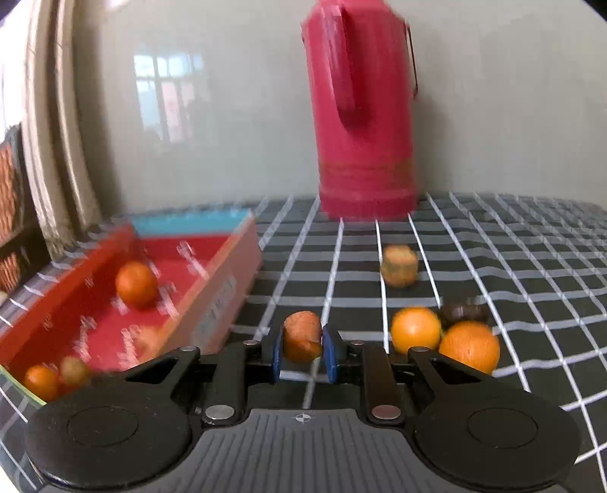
Query: Determine whether the red box at pixel (213, 273) or the tall pink thermos at pixel (364, 114) is closer to the camera.
Result: The red box.
Query: Could you estimate how far the yellowish fruit at pixel (399, 266) is from the camera?
Result: Approximately 0.230 m.
Query: Please tell me the depth of the spot at pixel (259, 299) as seen from the camera.
Result: Approximately 0.244 m.
Query: Depth to the small orange-brown fruit at pixel (301, 336), please.
Result: Approximately 0.126 m.
Query: How far from the tall pink thermos at pixel (364, 114) is the spot at pixel (311, 188)?
Result: Approximately 0.217 m.
Query: Give me the depth of the spot at pixel (347, 330).
Result: Approximately 0.198 m.
Query: From where this photo was taken, how far away is the spot at pixel (311, 188)?
Result: Approximately 0.499 m.
